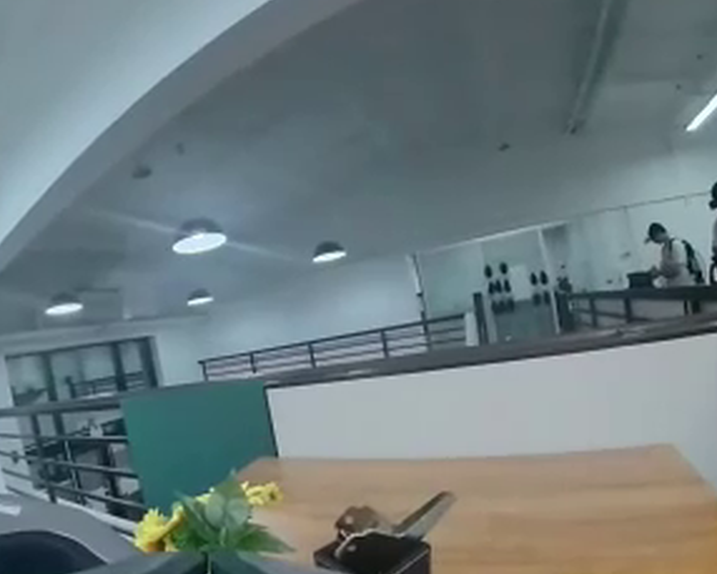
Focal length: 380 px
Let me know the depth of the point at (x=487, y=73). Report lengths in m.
3.706m.

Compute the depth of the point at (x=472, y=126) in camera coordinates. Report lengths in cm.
454.6cm.

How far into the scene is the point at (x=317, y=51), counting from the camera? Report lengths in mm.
2948mm.

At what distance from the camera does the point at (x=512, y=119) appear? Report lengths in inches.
179.4in.

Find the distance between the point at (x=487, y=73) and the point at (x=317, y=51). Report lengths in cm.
172.3cm.

